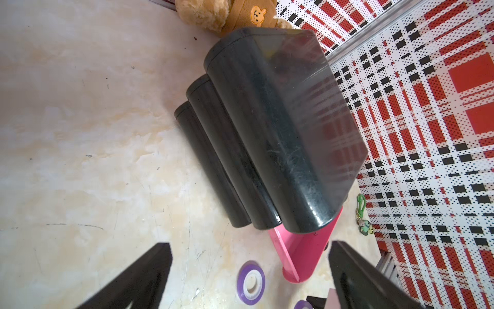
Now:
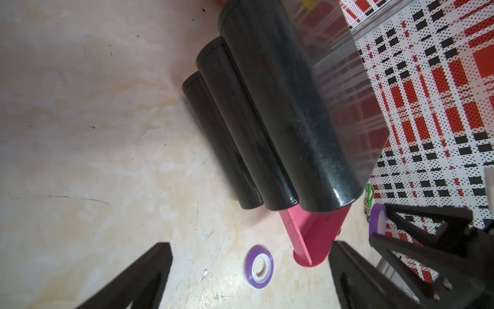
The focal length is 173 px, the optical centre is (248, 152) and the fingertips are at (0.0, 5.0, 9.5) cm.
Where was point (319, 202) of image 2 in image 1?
[299, 224]
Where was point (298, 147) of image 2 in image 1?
[277, 174]
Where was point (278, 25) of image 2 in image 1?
[256, 69]
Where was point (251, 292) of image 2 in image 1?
[243, 308]
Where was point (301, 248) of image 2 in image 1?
[289, 265]
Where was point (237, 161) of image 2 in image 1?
[226, 181]
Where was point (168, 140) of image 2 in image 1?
[161, 164]
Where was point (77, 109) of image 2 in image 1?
[74, 140]
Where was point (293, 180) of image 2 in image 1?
[276, 203]
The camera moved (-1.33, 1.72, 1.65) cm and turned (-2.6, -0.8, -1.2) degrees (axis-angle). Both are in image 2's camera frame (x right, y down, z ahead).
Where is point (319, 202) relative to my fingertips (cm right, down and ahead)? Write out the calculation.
Same point in image 1: (299, 224)
Lens distortion: small
Corrected for the turn = (299, 224) rotated by (2.6, 0.8, 1.2) degrees = (299, 216)
Disparity in x = 299 - 319 = -20 px
Pixels from centre = 299 - 248 = 51 px
Depth = (focal length × move right - pixels from centre × move ahead) / disparity = (173 × (-1.33) - 51 × 1.65) / (-20) = (-230.09 - 84.15) / (-20) = -314.24 / (-20) = 15.7 cm
Right of the camera ≈ 6.4 cm
Down from the camera ≈ 4.2 cm
Offset = (right, down, depth) - fingertips = (6.4, 4.2, 15.7) - (0.0, 5.0, 9.5) = (6.4, -0.8, 6.2) cm
Would closing now pinch that exact spot? no
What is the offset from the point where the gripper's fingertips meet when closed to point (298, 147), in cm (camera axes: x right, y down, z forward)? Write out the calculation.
Same point in image 1: (277, 174)
Lens distortion: small, but non-square pixels can throw off triangulation
Depth ≈ 14.9 cm
Right of the camera = (x - centre x) × depth / focal length = (298 - 248) × 14.9 / 173 = 4.3 cm
Down from the camera = (y - centre y) × depth / focal length = (147 - 152) × 14.9 / 173 = -0.4 cm
Offset = (right, down, depth) - fingertips = (4.3, -0.4, 14.9) - (0.0, 5.0, 9.5) = (4.3, -5.4, 5.4) cm
Would closing now pinch that exact spot? no
